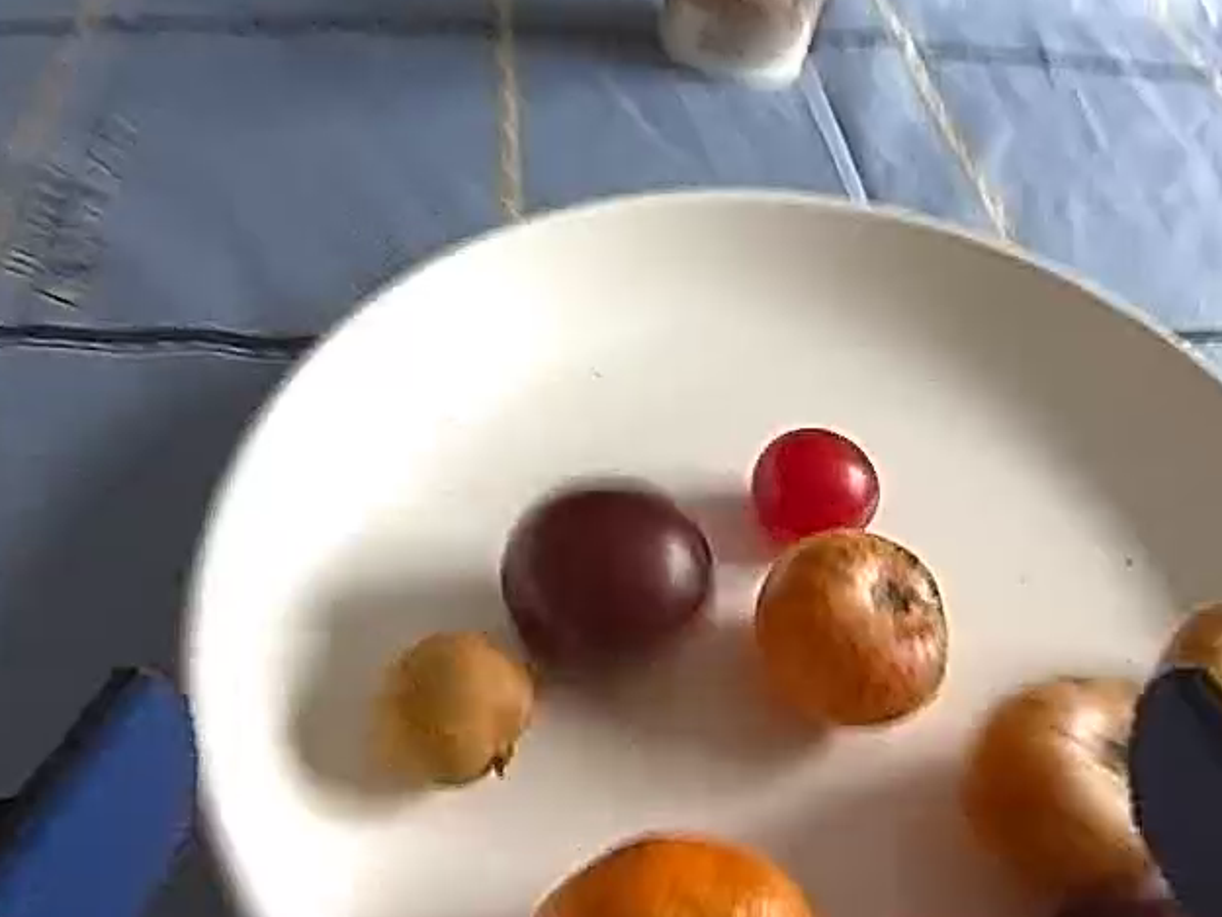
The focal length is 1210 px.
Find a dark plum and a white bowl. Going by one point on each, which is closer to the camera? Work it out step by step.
Dark plum: at (605, 573), depth ≈ 22.1 cm
White bowl: at (478, 319), depth ≈ 27.6 cm
Compare the depths: 22.1 < 27.6
Closer: dark plum
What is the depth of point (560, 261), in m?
0.290
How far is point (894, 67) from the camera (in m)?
0.447
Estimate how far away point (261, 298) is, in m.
0.310
